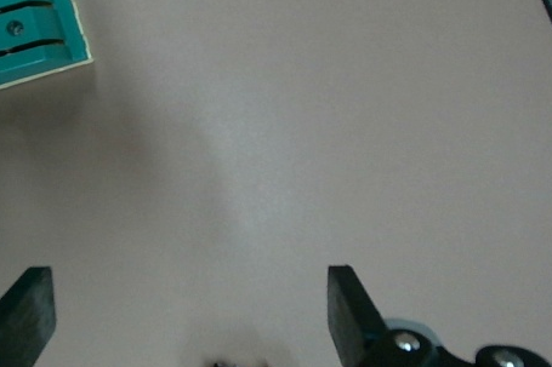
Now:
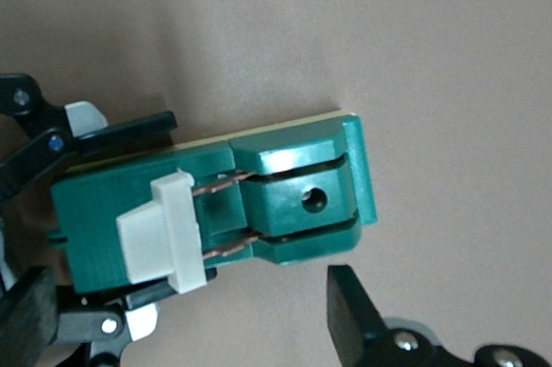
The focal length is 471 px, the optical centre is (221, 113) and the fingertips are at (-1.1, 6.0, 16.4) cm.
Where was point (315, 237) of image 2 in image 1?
[18, 52]
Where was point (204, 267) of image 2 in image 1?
out of view
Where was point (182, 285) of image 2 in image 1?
out of view
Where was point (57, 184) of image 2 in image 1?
out of view
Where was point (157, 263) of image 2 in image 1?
out of view
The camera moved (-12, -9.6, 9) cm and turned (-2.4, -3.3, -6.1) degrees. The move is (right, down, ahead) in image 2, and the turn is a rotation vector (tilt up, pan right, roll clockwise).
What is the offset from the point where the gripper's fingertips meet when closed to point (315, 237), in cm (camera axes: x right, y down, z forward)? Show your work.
In image 1: (18, 52)
Lens distortion: small
With the camera's turn undone = (18, 52) rotated by (2.4, 3.3, 6.1) degrees = (57, 14)
Disparity in x = 57 − 315 = -258 px
Pixels from centre = 57 − 221 = -164 px
Depth = (focal length × move right − pixels from centre × move ahead) / disparity = (471 × (-12) − (-164) × 9) / (-258) = (-5652 − (-1476)) / (-258) = -4176 / (-258) = 16.2 cm
Right of the camera = (x − centre x) × depth / focal length = (315 − 221) × 16.2 / 471 = 3.2 cm
Down from the camera = (y − centre y) × depth / focal length = (237 − 113) × 16.2 / 471 = 4.3 cm
From the fingertips = (right, down, depth) − fingertips = (3.2, 4.3, 16.2) − (-1.1, 6.0, 16.4) = (4.3, -1.7, -0.2) cm
Between the fingers? maybe
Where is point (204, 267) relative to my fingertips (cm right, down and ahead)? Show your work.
In image 1: out of view, so can't triangulate
Estimated depth ≈ 15.7 cm
Right of the camera = (x − centre x) × depth / focal length = (204 − 221) × 15.7 / 471 = -0.6 cm
Down from the camera = (y − centre y) × depth / focal length = (267 − 113) × 15.7 / 471 = 5.1 cm
From the fingertips = (right, down, depth) − fingertips = (-0.6, 5.1, 15.7) − (-1.1, 6.0, 16.4) = (0.5, -0.9, -0.7) cm
Between the fingers? yes
